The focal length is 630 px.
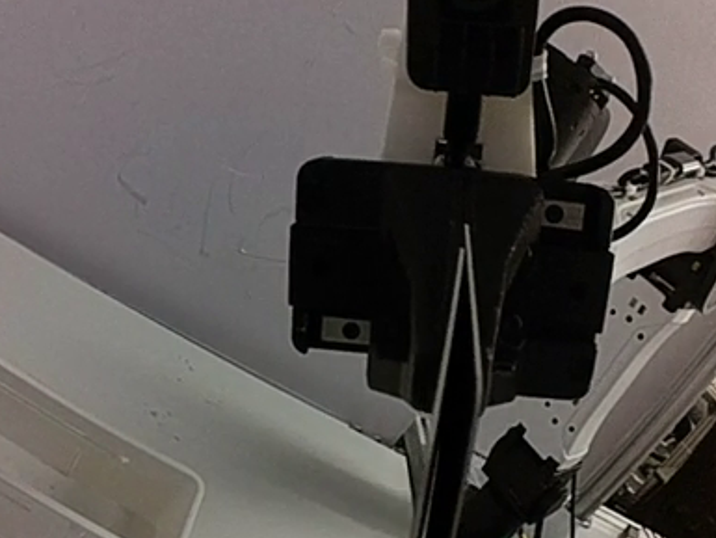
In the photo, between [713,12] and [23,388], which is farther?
[713,12]

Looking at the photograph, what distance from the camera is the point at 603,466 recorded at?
0.83m

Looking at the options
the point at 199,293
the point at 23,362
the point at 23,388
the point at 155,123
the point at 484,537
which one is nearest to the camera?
the point at 23,388

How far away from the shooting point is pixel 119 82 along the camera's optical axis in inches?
25.22

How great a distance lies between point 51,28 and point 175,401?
0.43 metres

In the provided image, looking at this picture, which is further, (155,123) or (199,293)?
(199,293)

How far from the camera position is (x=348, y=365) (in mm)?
745

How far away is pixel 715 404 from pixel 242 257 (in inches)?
112.47

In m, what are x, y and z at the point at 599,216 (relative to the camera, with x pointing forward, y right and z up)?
(0.194, 0.077, 0.018)

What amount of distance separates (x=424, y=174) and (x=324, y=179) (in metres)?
0.03

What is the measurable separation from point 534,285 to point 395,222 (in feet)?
0.19

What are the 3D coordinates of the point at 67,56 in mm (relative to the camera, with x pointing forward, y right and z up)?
(627, -315, 241)

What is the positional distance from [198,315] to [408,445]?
30.5 centimetres

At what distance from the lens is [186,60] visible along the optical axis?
639 millimetres

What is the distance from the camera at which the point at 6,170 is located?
2.164ft

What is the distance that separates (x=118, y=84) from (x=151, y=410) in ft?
1.16

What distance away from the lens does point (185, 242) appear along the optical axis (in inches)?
27.60

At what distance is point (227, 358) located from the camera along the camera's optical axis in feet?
2.44

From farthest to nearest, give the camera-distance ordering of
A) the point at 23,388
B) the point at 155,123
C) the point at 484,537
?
the point at 155,123
the point at 484,537
the point at 23,388

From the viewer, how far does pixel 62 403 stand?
0.40 m

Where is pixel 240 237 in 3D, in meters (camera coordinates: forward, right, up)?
(0.704, -0.131, 0.036)

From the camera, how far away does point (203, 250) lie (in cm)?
70.5

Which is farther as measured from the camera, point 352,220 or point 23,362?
point 23,362
